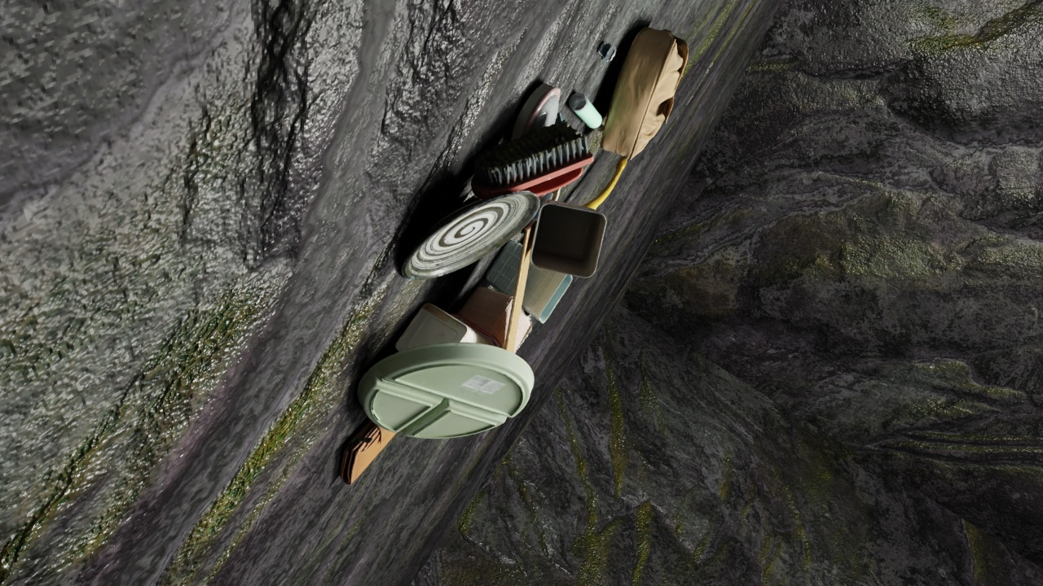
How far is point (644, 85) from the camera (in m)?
1.15
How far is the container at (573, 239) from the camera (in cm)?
103.5
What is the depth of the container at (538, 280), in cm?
120.2
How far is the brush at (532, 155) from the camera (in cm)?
87.6
